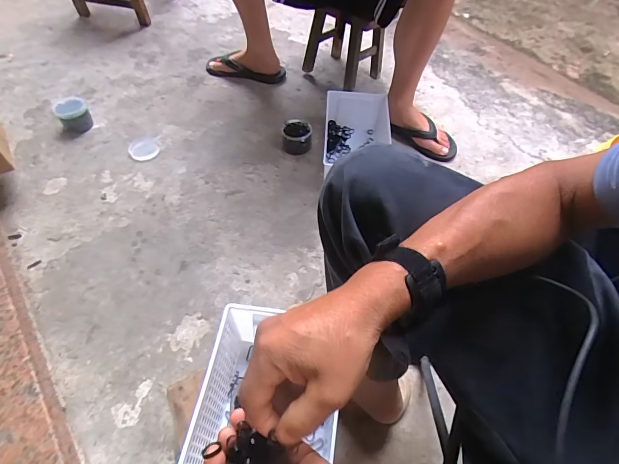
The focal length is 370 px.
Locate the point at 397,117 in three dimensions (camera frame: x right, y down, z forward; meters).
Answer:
(0.264, -0.343, 1.102)

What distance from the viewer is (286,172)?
39.69 inches

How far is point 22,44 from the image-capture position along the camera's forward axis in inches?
53.33

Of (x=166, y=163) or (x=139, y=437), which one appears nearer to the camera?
(x=139, y=437)

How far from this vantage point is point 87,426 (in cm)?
63.9

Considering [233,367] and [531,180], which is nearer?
[531,180]

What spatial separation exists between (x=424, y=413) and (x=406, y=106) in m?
0.801

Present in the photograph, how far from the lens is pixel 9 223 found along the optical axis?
88.8 centimetres

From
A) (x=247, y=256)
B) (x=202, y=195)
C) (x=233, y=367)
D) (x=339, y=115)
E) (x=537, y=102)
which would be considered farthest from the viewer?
(x=537, y=102)

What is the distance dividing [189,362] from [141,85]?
950 millimetres

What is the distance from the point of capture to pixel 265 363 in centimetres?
26.2

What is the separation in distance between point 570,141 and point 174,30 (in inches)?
58.33

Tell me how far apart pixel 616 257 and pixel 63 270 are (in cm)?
99.4

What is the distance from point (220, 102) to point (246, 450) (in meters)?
1.091

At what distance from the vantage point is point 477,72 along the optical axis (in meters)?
1.486

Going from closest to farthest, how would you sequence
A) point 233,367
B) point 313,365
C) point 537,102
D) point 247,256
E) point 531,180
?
1. point 313,365
2. point 531,180
3. point 233,367
4. point 247,256
5. point 537,102

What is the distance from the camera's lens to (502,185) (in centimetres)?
32.8

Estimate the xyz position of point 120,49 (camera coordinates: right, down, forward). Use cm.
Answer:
(-68.9, -66.2, 133.6)

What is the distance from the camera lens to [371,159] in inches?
14.52

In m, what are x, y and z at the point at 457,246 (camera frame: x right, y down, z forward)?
(0.122, 0.012, 0.302)

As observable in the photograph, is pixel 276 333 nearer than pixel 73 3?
Yes

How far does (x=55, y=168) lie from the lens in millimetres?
1009

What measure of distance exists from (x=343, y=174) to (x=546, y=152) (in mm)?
1077
